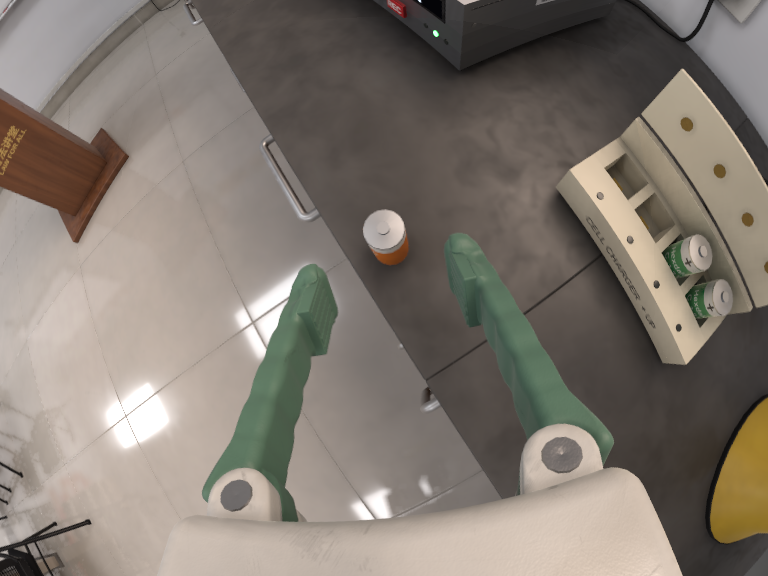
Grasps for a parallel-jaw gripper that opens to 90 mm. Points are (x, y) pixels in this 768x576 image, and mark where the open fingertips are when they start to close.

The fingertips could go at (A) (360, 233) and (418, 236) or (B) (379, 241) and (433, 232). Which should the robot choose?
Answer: A

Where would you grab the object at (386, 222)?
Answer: [[356, 254], [420, 228]]

